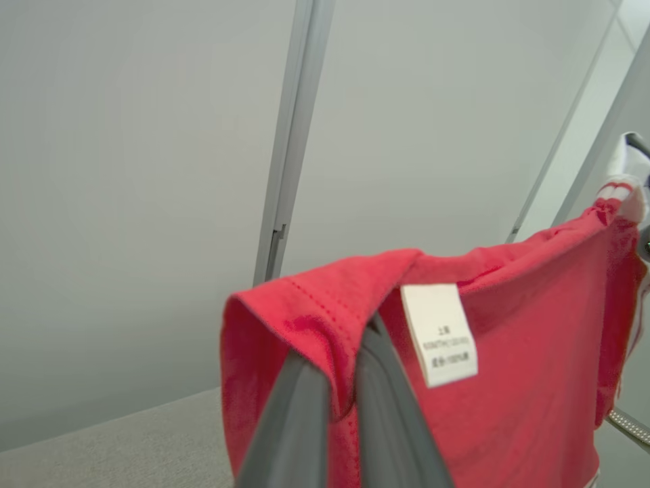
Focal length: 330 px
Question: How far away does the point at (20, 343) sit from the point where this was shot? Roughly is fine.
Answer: ~51 centimeters

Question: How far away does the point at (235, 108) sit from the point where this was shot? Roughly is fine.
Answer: ~56 centimeters

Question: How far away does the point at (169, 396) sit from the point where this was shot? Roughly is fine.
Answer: ~71 centimeters

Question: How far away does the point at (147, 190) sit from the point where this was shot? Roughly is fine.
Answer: ~53 centimeters

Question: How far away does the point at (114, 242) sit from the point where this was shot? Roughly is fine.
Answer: ~53 centimeters

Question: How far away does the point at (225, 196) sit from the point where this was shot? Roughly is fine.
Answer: ~61 centimeters

